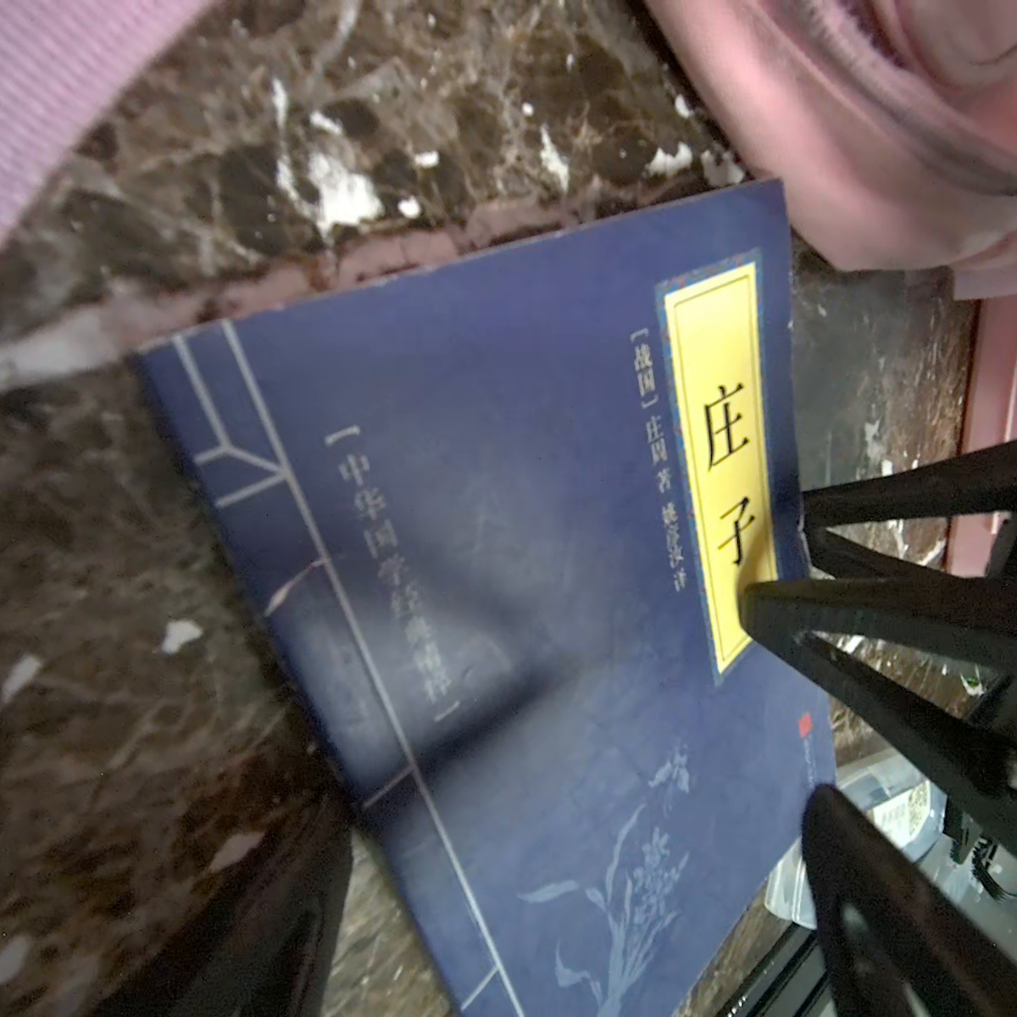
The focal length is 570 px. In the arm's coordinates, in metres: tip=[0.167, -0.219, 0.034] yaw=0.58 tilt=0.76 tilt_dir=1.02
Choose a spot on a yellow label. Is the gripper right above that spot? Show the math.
Yellow label: pixel (716, 445)
Going straight down, the gripper lands at: (502, 767)
Gap right in the picture: about 0.061 m
Gap up in the picture: about 0.053 m
Picture right, in the arm's axes = (cos(yaw), sin(yaw)) = (cos(0.58), sin(0.58)) = (0.836, 0.548)
Picture up, in the arm's axes = (-sin(yaw), cos(yaw)) = (-0.548, 0.836)
Move = gap right * picture right + gap up * picture up = 0.061 * (0.836, 0.548) + 0.053 * (-0.548, 0.836) = (0.022, 0.078) m
Target = tip + move = (0.167, -0.219) + (0.022, 0.078) = (0.189, -0.141) m
Length of the move = sqrt(0.022^2 + 0.078^2) = 0.081 m
Lined up (within 0.02 m)? 0.081 >= 0.02, so no
